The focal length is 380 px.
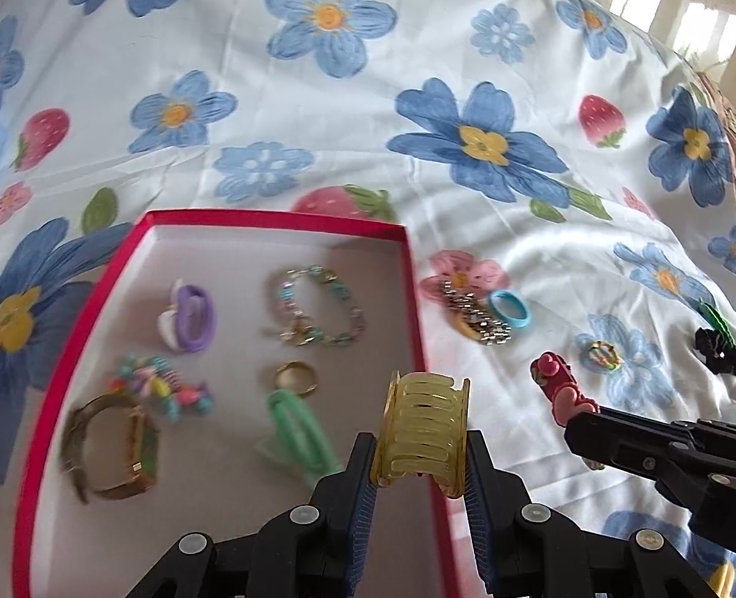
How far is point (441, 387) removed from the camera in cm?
11.3

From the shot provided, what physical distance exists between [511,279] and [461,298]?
0.059 m

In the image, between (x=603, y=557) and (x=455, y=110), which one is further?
(x=455, y=110)

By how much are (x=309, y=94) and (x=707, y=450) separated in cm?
54.0

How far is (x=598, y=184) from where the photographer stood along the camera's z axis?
0.523 meters

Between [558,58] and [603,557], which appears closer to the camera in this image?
[603,557]

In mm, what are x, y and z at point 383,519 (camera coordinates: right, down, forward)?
(5, 104, 159)

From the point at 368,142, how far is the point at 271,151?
12.7 cm

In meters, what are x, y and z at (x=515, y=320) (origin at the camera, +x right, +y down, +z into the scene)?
(0.115, 0.016, 0.279)

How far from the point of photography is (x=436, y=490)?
15.4 cm

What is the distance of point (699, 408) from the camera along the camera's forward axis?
22.7 cm

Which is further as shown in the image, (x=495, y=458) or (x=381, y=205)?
(x=381, y=205)

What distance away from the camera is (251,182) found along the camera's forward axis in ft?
1.278

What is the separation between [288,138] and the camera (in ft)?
1.435

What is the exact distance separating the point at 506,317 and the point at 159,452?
0.839ft

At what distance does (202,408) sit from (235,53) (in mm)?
446

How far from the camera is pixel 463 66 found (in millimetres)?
488

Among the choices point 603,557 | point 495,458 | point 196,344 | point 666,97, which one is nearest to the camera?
point 603,557

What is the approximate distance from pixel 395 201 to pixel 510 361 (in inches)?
8.05

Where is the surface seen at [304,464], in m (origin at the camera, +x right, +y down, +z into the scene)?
(-0.032, 0.077, 0.165)

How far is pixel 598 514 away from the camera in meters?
0.162

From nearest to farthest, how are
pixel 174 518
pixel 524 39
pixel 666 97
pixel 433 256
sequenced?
pixel 174 518 < pixel 433 256 < pixel 524 39 < pixel 666 97

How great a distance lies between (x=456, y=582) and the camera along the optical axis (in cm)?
11.8
